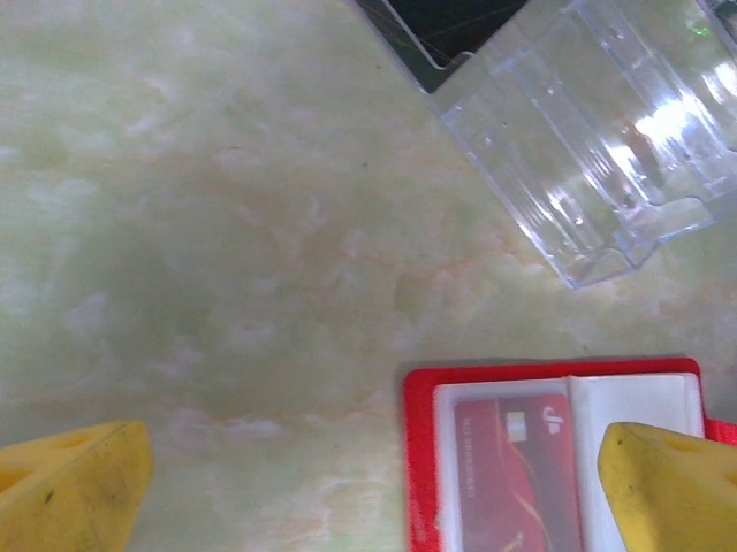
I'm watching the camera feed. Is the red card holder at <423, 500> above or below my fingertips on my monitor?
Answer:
Below.
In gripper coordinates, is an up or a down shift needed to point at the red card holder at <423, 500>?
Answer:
down
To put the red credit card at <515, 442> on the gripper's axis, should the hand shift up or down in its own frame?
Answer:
down
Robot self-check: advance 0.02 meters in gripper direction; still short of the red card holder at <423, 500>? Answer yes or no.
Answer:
Yes.
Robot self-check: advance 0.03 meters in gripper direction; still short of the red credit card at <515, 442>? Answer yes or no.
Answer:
Yes.
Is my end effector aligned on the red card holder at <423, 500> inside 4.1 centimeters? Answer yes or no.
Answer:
No.
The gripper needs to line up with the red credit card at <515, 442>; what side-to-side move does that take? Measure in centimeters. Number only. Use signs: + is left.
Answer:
-5.5
